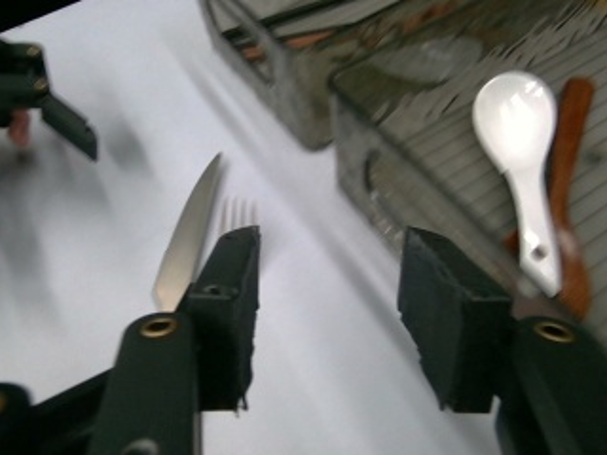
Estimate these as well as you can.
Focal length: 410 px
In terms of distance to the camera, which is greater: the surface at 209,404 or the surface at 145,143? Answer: In this photo, of the surface at 209,404 and the surface at 145,143, the more distant one is the surface at 145,143.
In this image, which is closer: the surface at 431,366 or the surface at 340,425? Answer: The surface at 431,366 and the surface at 340,425 differ in depth, and the closer of them is the surface at 431,366.
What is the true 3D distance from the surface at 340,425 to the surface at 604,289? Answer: The distance of the surface at 340,425 from the surface at 604,289 is about 5.5 inches.
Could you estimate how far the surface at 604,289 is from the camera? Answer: The surface at 604,289 lies at roughly 7.8 inches from the camera.
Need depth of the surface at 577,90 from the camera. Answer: Along the camera's viewing axis, the surface at 577,90 is 10.1 inches out.
